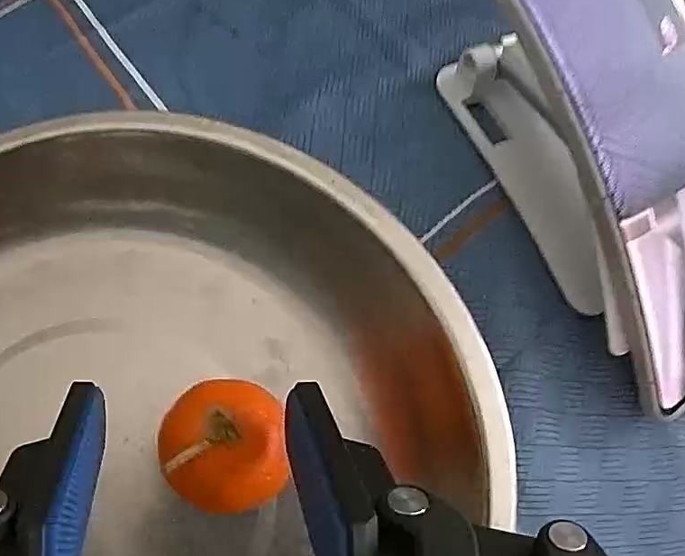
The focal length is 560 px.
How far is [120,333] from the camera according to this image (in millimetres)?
165

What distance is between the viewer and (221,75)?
8.06 inches

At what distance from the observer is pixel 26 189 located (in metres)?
0.159

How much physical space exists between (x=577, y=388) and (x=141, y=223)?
15.5 centimetres

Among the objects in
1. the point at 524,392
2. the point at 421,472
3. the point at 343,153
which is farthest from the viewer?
the point at 343,153

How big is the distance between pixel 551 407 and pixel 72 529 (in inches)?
5.67

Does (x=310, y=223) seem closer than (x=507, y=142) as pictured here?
Yes

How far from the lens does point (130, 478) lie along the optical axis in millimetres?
149

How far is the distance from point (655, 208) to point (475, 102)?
3.47 inches

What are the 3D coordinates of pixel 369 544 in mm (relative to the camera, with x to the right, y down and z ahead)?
(5, 35, 67)

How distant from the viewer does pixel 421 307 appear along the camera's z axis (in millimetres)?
145

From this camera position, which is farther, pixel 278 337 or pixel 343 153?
pixel 343 153

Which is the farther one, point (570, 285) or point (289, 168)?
point (570, 285)

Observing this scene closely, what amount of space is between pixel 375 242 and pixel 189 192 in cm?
6.1

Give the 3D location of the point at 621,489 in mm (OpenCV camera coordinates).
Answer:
(98, 68, 159)

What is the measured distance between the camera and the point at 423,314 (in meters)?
0.145

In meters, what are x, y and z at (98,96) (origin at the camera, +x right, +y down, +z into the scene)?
(-0.094, -0.073, 0.196)

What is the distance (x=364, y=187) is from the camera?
0.191 meters

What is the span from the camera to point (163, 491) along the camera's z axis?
14.9cm

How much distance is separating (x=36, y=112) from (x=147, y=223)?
0.079 meters

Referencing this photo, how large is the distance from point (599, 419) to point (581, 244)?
0.192ft

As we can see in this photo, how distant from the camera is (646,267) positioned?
0.486ft

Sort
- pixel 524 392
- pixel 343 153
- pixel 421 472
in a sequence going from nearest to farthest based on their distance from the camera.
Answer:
pixel 421 472, pixel 524 392, pixel 343 153
